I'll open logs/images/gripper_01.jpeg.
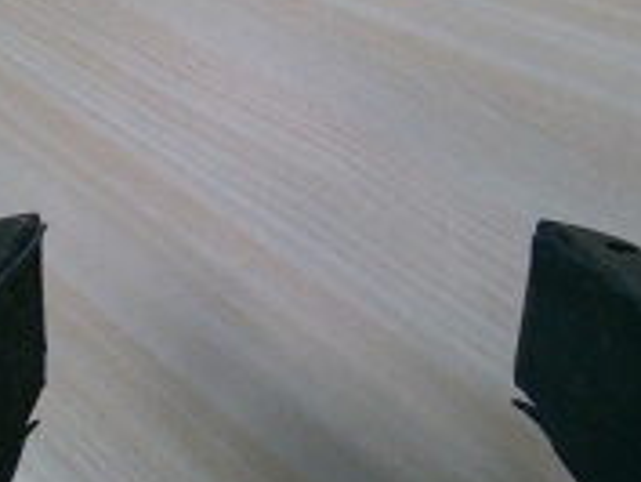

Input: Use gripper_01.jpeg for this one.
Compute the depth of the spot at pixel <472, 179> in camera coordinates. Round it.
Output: 6 inches
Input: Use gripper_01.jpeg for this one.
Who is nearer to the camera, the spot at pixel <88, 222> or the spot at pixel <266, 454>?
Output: The spot at pixel <266, 454>
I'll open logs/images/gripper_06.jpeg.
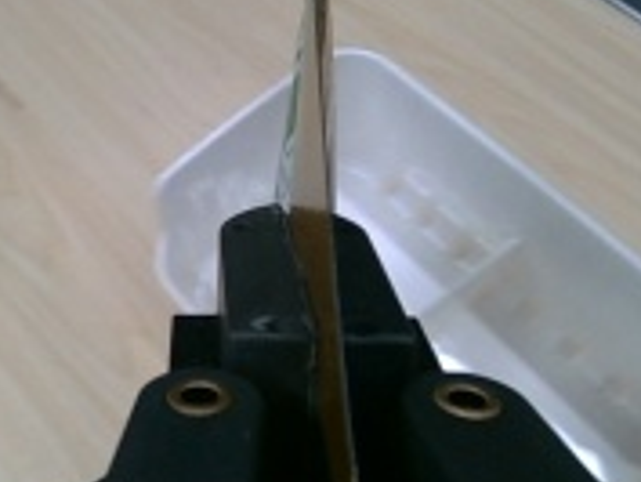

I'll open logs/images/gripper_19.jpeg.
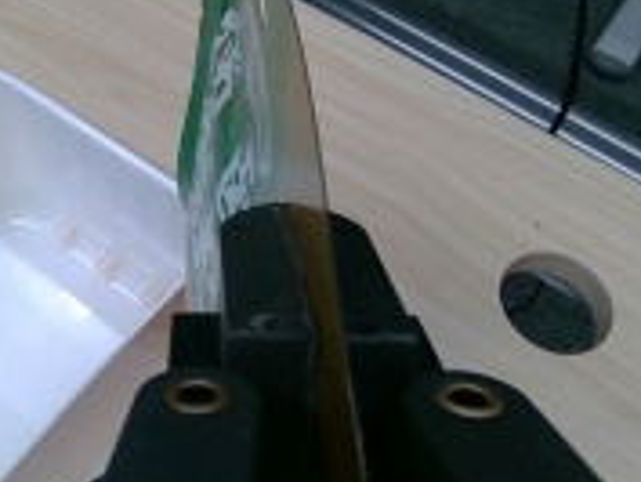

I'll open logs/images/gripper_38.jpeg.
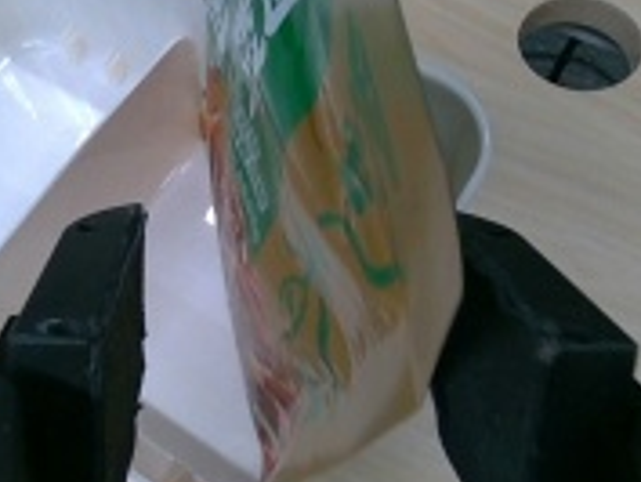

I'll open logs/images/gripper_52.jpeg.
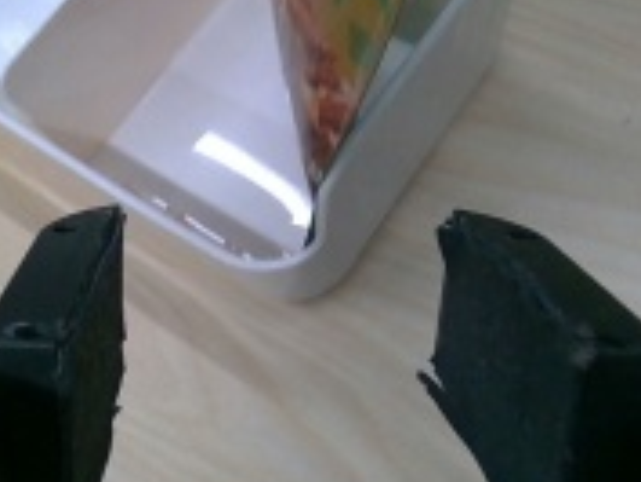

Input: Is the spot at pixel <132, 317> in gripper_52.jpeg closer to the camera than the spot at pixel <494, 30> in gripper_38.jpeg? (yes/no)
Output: Yes
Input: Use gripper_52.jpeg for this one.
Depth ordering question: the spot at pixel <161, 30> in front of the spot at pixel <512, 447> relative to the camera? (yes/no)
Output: No
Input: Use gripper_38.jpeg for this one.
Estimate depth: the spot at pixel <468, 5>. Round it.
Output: 14 inches
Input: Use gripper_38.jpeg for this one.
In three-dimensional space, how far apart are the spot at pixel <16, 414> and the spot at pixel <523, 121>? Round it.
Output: 12 inches
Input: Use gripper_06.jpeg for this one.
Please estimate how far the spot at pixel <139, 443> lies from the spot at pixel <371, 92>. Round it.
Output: 14 inches
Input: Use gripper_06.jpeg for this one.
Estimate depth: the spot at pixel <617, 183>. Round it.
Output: 18 inches
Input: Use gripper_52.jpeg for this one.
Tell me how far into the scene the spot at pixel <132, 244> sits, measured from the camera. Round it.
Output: 11 inches
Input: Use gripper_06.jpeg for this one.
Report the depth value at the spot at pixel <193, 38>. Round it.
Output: 19 inches
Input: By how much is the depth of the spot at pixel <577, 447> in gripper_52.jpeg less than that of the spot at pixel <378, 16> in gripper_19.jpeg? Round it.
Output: 54 inches
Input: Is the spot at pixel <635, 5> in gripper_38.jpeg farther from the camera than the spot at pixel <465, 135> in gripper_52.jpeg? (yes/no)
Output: Yes
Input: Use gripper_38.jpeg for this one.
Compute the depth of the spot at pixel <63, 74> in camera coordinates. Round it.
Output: 14 inches
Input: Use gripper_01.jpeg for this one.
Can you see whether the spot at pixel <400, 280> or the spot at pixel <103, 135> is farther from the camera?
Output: The spot at pixel <103, 135>
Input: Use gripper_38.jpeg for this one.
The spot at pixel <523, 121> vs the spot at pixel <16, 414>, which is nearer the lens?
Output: The spot at pixel <16, 414>
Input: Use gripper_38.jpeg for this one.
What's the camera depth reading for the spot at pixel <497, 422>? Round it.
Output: 3 inches
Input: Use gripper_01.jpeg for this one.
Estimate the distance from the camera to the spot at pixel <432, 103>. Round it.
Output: 6 inches
